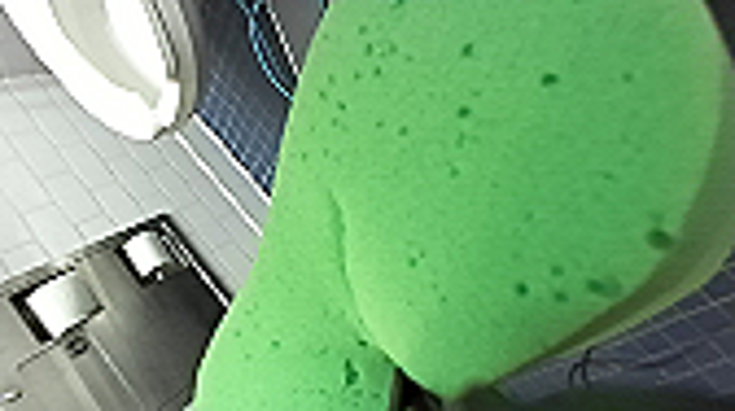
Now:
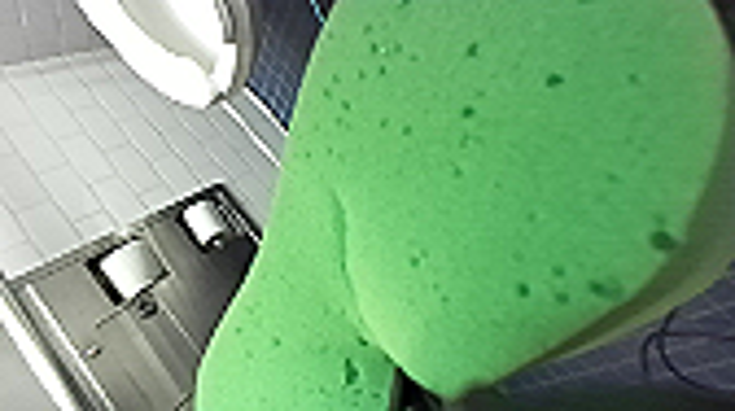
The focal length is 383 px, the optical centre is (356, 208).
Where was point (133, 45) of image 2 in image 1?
[76, 76]
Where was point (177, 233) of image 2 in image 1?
[115, 265]
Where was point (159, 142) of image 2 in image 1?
[102, 170]
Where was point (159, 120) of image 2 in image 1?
[103, 147]
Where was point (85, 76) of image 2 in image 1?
[24, 100]
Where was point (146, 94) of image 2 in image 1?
[90, 122]
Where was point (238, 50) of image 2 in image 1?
[181, 86]
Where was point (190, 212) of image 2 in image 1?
[132, 242]
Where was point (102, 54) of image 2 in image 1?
[45, 79]
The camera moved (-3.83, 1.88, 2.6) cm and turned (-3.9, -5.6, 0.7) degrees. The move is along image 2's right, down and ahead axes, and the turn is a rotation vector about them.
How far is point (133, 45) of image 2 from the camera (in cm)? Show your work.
In image 1: (76, 76)
Lens distortion: small
With the camera's turn undone = (76, 76) rotated by (3.9, 5.6, -0.7) degrees = (122, 59)
Parallax in y = 59 - 45 = 14 px
Pixels from centre = 59 - 208 = -149 px
Depth = (focal length · move down - pixels from centre · move ahead) / parallax = (383 · 1.88 - (-149) · 2.6) / 14 = (720.04 - (-387.4)) / 14 = 1107.44 / 14 = 79.1 cm
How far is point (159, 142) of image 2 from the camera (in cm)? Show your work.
In image 1: (102, 170)
Lens distortion: small
With the camera's turn undone = (102, 170) rotated by (3.9, 5.6, -0.7) degrees = (150, 149)
Parallax in x = 150 - 159 = -9 px, too small to triangulate
Depth by eye ≈ 109.8 cm
